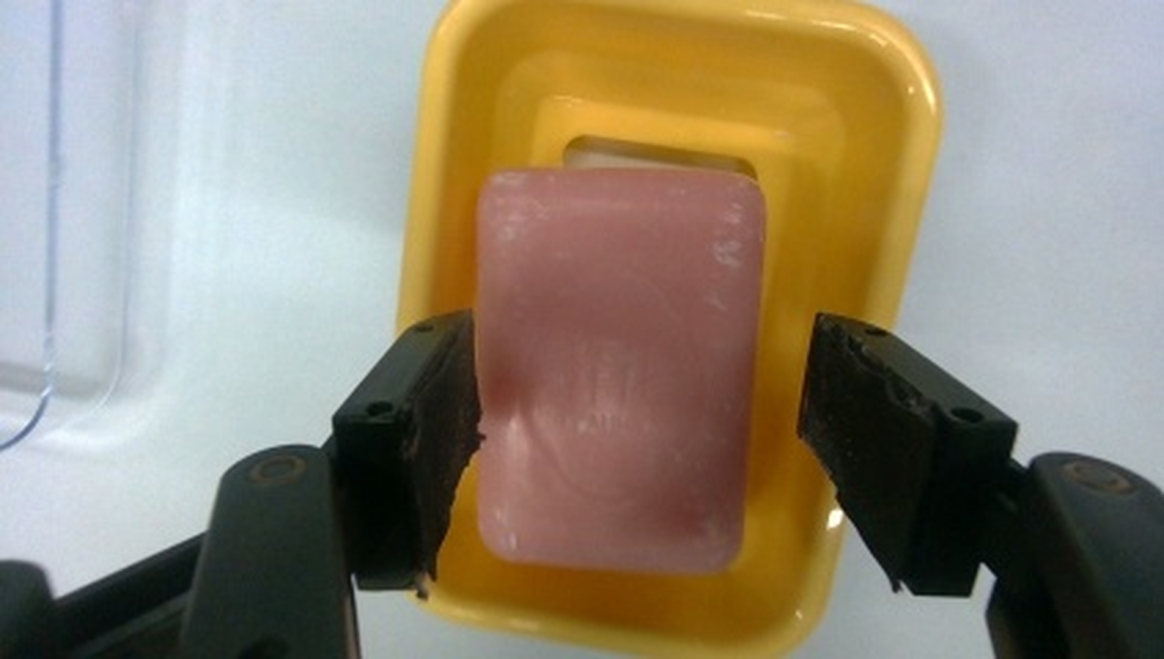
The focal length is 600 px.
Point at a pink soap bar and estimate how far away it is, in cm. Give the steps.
Location: (619, 251)
Edges: (611, 570), (622, 172)
Apparent size = √((622 − 611)² + (570 − 172)²) = 398 px
Actual size ≈ 6.4 cm
Depth = focal length × actual size / apparent size = 600 × 6.4 / 398 = 9.6 cm
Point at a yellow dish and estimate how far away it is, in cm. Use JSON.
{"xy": [781, 89], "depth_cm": 11.9}
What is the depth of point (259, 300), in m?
0.15
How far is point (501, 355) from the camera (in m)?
0.10
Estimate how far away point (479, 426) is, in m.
0.10
